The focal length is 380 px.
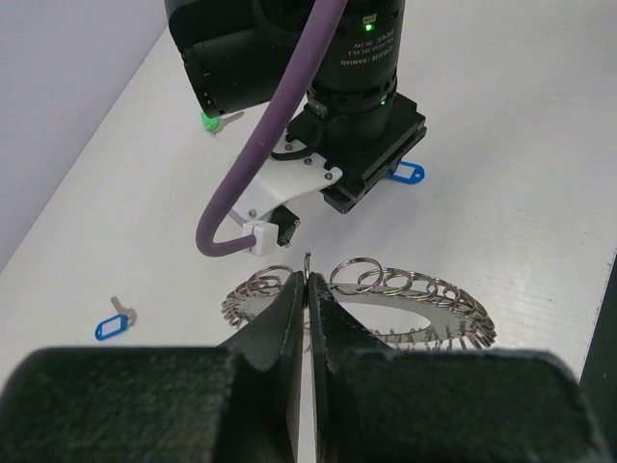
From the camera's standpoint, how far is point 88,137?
0.611 m

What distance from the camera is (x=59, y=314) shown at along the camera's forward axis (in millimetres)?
484

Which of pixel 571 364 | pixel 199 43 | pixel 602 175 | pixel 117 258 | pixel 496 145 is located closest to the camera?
pixel 199 43

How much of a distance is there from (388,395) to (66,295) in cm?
57.0

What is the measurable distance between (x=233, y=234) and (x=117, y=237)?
187 millimetres

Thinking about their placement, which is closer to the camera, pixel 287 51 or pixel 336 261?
pixel 287 51

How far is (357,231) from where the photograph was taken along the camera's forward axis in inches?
14.79

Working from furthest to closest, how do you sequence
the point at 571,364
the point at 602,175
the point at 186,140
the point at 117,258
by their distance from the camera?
the point at 186,140 > the point at 117,258 > the point at 602,175 > the point at 571,364

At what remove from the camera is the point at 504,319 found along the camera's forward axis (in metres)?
0.300

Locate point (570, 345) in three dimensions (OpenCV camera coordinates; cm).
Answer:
(19.3, 8.0, 27.8)

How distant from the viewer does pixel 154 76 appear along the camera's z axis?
2.015 ft

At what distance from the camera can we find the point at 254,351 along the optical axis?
0.244 feet

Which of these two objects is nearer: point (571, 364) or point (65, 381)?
point (65, 381)

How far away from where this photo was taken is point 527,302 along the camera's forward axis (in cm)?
29.8

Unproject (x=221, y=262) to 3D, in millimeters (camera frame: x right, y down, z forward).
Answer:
(-99, 28, 421)

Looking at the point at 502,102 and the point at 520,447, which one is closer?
the point at 520,447

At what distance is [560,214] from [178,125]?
481mm

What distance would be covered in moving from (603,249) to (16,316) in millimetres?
676

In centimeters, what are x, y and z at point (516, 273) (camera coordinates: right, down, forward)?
(16.9, 3.0, 30.9)

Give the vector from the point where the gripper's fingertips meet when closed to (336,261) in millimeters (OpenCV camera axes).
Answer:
(27, 7, 222)

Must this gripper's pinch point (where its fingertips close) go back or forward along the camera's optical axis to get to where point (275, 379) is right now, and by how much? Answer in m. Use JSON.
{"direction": "back", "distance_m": 0.106}

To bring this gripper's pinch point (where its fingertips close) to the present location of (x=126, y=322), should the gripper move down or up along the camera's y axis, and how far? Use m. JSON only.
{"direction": "down", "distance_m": 0.081}

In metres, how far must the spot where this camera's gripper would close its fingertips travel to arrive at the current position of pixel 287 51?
0.117

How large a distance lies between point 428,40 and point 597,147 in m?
0.218

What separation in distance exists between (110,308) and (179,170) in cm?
19.4

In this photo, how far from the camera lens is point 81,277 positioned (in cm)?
49.6

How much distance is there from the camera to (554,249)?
1.004 ft
